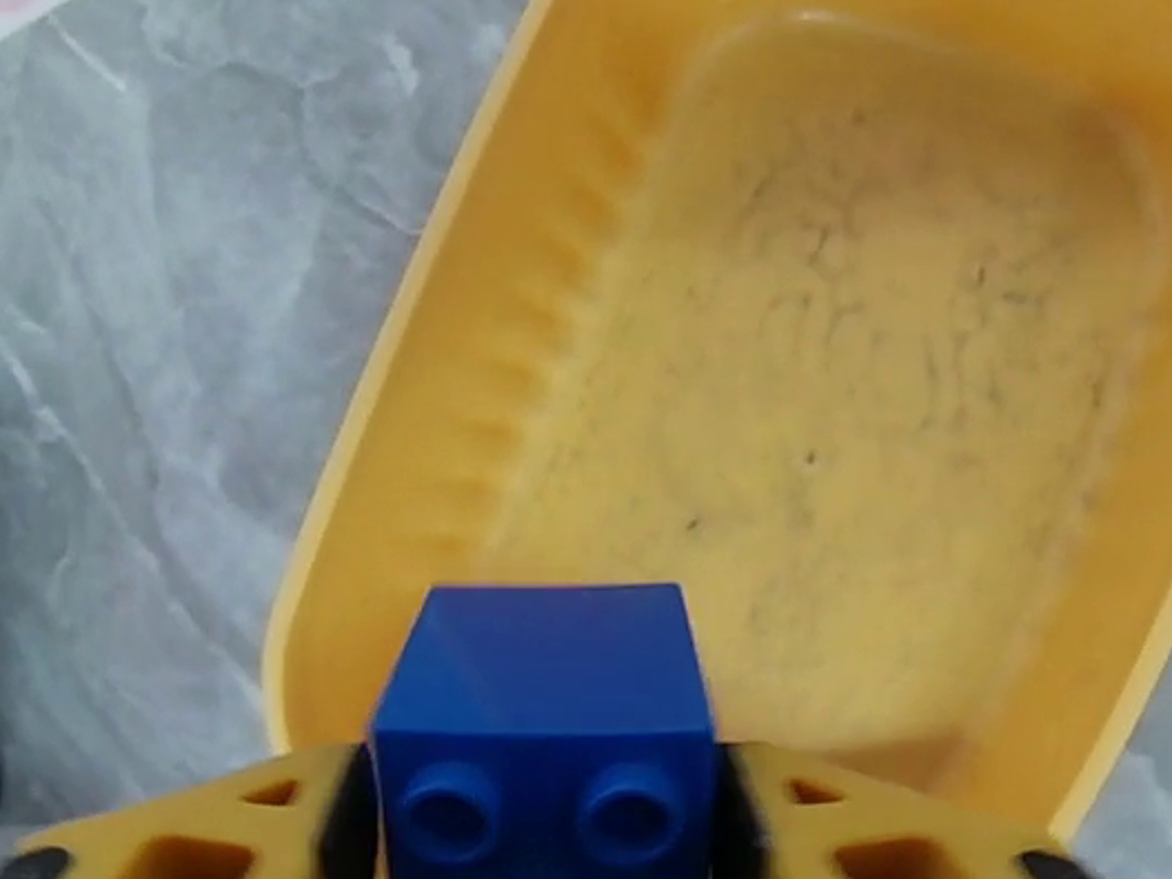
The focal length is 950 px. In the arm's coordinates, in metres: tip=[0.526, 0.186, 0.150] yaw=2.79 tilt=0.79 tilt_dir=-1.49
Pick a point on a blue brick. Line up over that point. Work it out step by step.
Blue brick: pixel (544, 704)
Where the gripper would land: (553, 785)
Error right in the image ≈ 0.002 m
Error up in the image ≈ 0.011 m
Image right, in the arm's axes = (cos(yaw), sin(yaw)) = (cos(2.79), sin(2.79)) = (-0.939, 0.344)
Image up, in the arm's axes = (-sin(yaw), cos(yaw)) = (-0.344, -0.939)
Move = error right × image right + error up × image up = 0.002 × (-0.939, 0.344) + 0.011 × (-0.344, -0.939) = (-0.006, -0.010) m
New position = tip + move = (0.526, 0.186) + (-0.006, -0.010) = (0.520, 0.176) m
Distance to move = √((-0.006)² + (-0.010)²) = 0.012 m
Already lined up (within 0.02 m)? 0.012 < 0.02, so yes
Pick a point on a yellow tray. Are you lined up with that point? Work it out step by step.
Yellow tray: pixel (400, 480)
Where the gripper would land: (553, 785)
Error right in the image ≈ -0.072 m
Error up in the image ≈ 0.040 m
Image right, in the arm's axes = (cos(yaw), sin(yaw)) = (cos(2.79), sin(2.79)) = (-0.939, 0.344)
Image up, in the arm's axes = (-sin(yaw), cos(yaw)) = (-0.344, -0.939)
Move = error right × image right + error up × image up = -0.072 × (-0.939, 0.344) + 0.040 × (-0.344, -0.939) = (0.054, -0.062) m
New position = tip + move = (0.526, 0.186) + (0.054, -0.062) = (0.580, 0.124) m
Distance to move = √(0.054² + (-0.062)²) = 0.082 m
Lined up (within 0.02 m)? 0.082 ≥ 0.02, so no
